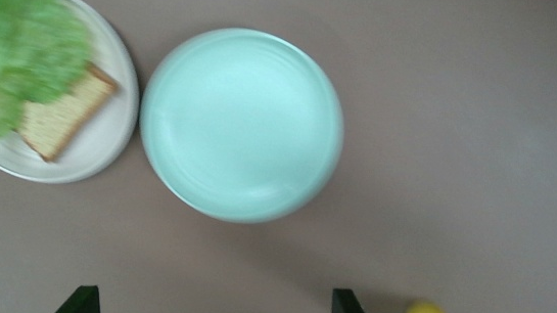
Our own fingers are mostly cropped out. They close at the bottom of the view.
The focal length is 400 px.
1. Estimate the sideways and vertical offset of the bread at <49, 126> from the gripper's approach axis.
Left: 18.8 centimetres, up: 6.0 centimetres.
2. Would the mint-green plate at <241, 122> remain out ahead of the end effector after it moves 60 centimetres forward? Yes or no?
No.
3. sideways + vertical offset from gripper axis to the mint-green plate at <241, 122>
Right: 0.9 centimetres, up: 6.3 centimetres.
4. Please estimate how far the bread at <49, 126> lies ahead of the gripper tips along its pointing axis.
25.0 centimetres.
